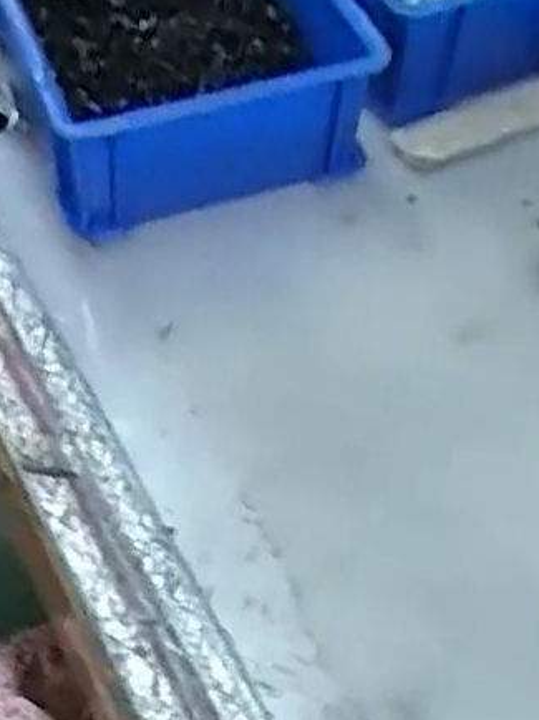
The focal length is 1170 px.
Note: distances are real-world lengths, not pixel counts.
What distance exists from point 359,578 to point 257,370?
0.347 ft

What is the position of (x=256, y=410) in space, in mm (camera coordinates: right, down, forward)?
(-5, 21, 473)

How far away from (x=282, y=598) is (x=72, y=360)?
0.439 ft

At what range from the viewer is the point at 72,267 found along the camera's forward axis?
20.01 inches

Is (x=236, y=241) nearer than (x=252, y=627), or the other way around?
(x=252, y=627)

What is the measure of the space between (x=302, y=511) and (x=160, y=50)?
0.791 feet

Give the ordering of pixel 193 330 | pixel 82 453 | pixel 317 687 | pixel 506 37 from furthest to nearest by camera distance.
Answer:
pixel 506 37 → pixel 193 330 → pixel 82 453 → pixel 317 687

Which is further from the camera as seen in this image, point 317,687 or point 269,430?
point 269,430

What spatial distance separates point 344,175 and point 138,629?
0.233 meters

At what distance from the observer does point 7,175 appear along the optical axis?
0.532 metres

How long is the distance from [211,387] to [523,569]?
14.3cm

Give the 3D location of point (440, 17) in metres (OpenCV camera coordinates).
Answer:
(0.076, -0.153, 0.546)

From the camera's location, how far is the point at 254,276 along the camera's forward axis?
1.703ft

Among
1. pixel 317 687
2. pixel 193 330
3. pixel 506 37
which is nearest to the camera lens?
pixel 317 687

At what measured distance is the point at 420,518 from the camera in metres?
0.442

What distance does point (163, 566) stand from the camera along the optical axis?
0.419m

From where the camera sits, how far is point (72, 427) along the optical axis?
45.5 centimetres

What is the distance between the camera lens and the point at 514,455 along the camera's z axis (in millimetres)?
466

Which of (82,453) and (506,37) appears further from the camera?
(506,37)

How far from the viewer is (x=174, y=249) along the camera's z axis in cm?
52.6

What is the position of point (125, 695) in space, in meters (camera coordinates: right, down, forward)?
(-0.050, 0.116, 0.393)

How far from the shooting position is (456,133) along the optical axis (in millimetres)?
563

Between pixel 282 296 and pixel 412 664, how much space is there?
0.181m
